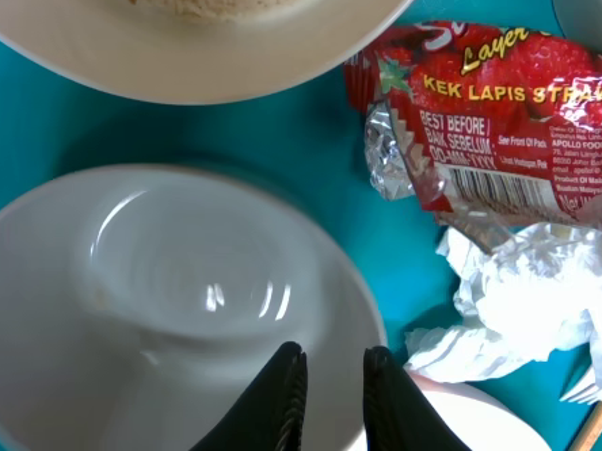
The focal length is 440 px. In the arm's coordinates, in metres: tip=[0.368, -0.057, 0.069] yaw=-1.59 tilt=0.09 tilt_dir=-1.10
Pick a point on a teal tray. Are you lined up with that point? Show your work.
Teal tray: at (7, 126)
Where the gripper would land: (318, 220)
Offset right in the picture: about -0.100 m
Offset up in the picture: about 0.036 m
Picture right, in the arm's axes = (cos(yaw), sin(yaw)) = (cos(-1.59), sin(-1.59)) = (-0.019, -1.000)
Picture up, in the arm's axes = (-sin(yaw), cos(yaw)) = (1.000, -0.019)
Move = offset right * picture right + offset up * picture up = -0.100 * (-0.019, -1.000) + 0.036 * (1.000, -0.019) = (0.038, 0.099) m
Target = tip + move = (0.368, -0.057) + (0.038, 0.099) = (0.406, 0.042) m
Distance to move = sqrt(0.038^2 + 0.099^2) = 0.106 m
Lined up (within 0.02 m)? 0.106 >= 0.02, so no
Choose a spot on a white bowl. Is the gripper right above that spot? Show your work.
White bowl: at (50, 6)
Where the gripper would land: (318, 220)
Offset right in the picture: about -0.062 m
Offset up in the picture: about 0.071 m
Picture right, in the arm's axes = (cos(yaw), sin(yaw)) = (cos(-1.59), sin(-1.59)) = (-0.019, -1.000)
Picture up, in the arm's axes = (-sin(yaw), cos(yaw)) = (1.000, -0.019)
Move = offset right * picture right + offset up * picture up = -0.062 * (-0.019, -1.000) + 0.071 * (1.000, -0.019) = (0.072, 0.061) m
Target = tip + move = (0.368, -0.057) + (0.072, 0.061) = (0.440, 0.004) m
Distance to move = sqrt(0.072^2 + 0.061^2) = 0.094 m
Lined up (within 0.02 m)? 0.094 >= 0.02, so no
